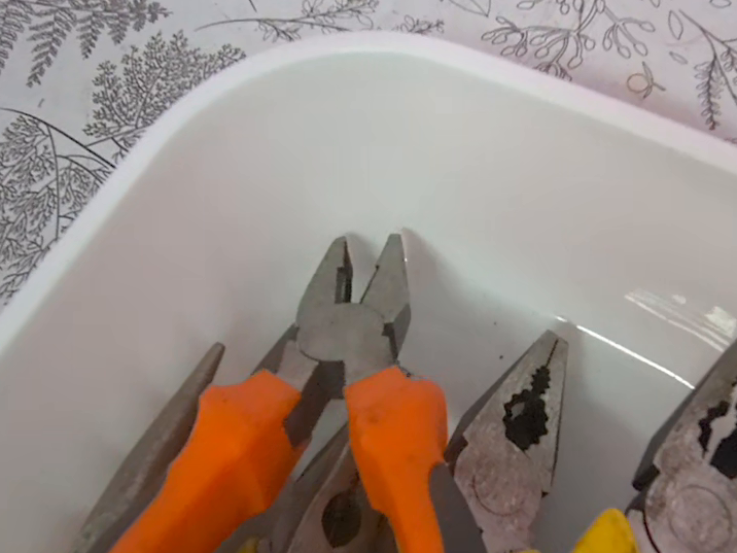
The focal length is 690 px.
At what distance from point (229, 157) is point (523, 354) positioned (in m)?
0.077

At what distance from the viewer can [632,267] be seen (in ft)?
0.524

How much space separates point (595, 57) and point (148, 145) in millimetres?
151

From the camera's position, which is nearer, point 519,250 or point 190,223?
point 190,223

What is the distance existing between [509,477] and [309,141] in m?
0.081

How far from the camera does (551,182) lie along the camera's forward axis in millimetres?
155

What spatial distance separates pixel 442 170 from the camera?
16.6 cm

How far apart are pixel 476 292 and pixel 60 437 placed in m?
0.104

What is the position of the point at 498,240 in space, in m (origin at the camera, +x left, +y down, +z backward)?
(-0.034, -0.008, -0.178)

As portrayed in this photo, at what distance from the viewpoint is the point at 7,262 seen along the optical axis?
0.772 feet

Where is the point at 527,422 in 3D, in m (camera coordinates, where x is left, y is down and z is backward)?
(-0.037, 0.031, -0.153)

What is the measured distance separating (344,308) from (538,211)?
0.165 feet

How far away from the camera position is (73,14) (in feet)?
0.933

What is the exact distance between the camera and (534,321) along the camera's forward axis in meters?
0.184

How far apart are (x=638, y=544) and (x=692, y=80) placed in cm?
15.4

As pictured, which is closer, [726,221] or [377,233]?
[726,221]

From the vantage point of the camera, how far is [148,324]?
14.6cm

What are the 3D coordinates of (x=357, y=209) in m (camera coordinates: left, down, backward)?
(0.002, -0.014, -0.173)

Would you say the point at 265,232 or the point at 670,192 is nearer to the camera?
the point at 670,192

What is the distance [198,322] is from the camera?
15.4 cm

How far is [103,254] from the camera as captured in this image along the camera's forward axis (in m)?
0.138
